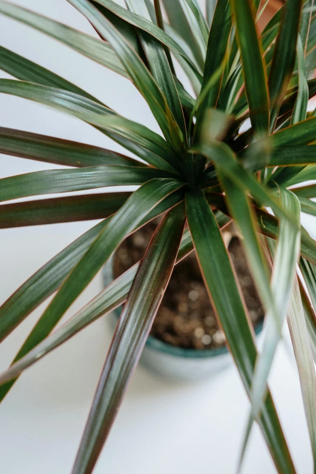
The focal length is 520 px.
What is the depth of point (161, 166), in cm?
40.7
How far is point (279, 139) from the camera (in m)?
0.362
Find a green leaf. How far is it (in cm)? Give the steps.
Pixel: (281, 301)
Edge pixels: (240, 461), (296, 197)
Size in pixels = √((296 − 240)² + (461 − 197)²) = 270 px
Real size ≈ 16.0 cm
Distance = focal length × real size / size in pixels = 520 × 16.0 / 270 = 30.8 cm
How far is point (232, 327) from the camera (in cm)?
33.3
